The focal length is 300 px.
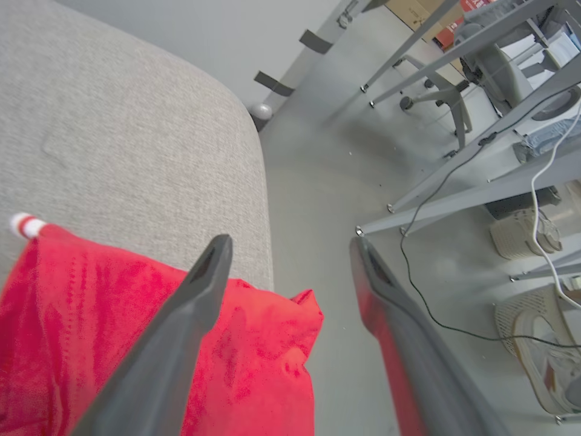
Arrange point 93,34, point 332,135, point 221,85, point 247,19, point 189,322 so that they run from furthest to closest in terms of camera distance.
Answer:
1. point 332,135
2. point 247,19
3. point 221,85
4. point 93,34
5. point 189,322

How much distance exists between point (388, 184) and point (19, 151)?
1.234 metres

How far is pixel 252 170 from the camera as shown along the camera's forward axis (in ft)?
1.030

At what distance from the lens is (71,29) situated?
0.217 meters

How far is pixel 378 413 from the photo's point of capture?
2.458 feet

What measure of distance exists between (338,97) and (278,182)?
64.6 cm

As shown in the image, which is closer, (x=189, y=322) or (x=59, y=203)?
(x=189, y=322)

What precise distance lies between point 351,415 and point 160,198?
0.739m

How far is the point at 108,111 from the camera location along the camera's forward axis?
0.211 m

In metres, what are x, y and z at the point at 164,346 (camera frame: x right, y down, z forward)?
(-0.029, 0.029, 0.066)

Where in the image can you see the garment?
[74,315]

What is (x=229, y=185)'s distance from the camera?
27.4 centimetres

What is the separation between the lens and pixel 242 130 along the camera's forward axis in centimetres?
32.7

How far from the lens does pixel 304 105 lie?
3.750 ft

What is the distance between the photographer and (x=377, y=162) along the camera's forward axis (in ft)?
4.239

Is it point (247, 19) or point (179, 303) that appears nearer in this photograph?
point (179, 303)

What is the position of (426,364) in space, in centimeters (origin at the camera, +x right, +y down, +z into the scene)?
(2.8, 3.1, 6.3)

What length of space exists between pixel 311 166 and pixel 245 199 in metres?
0.758
